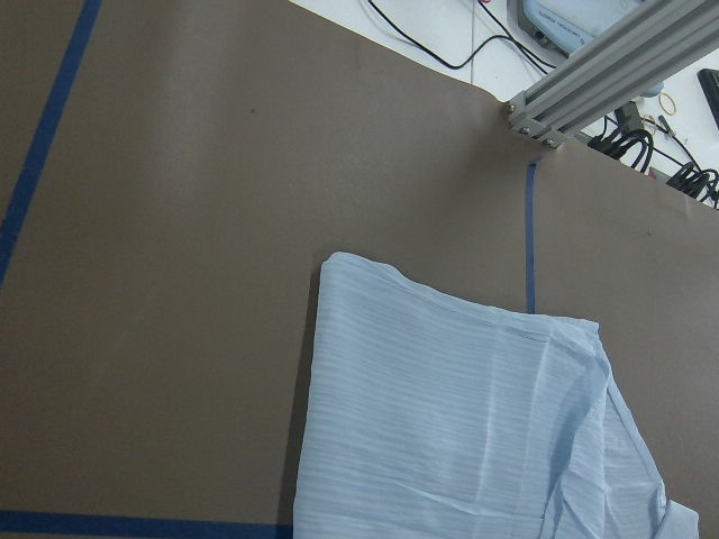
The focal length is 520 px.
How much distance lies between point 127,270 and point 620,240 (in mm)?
491

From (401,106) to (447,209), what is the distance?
10.1 centimetres

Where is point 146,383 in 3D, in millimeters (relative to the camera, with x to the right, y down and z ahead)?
(-125, 65, 306)

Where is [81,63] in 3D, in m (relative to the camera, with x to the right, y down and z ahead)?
(-0.182, -0.136, 0.339)

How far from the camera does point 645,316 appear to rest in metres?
0.550

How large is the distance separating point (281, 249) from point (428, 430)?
0.561 feet

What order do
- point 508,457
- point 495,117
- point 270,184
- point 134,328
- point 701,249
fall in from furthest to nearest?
point 701,249
point 495,117
point 508,457
point 270,184
point 134,328

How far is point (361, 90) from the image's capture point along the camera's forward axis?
1.465 feet

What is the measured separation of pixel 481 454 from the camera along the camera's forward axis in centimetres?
40.2

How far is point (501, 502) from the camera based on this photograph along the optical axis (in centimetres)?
39.8

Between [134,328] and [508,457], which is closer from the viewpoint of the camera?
[134,328]

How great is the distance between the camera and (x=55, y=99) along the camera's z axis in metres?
0.325

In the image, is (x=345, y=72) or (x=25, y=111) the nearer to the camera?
(x=25, y=111)

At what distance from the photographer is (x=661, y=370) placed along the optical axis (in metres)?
0.538

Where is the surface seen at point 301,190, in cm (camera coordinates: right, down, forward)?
(-4.4, -6.2, 39.2)

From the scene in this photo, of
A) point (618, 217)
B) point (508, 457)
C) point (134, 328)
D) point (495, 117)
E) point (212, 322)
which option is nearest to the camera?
point (134, 328)

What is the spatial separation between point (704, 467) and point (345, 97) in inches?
20.11

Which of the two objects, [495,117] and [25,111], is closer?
[25,111]

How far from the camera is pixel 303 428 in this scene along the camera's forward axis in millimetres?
344

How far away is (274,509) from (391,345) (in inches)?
5.43

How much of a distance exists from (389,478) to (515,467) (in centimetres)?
11.7

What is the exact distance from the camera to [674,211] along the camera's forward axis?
0.632 metres

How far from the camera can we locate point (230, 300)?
1.128ft
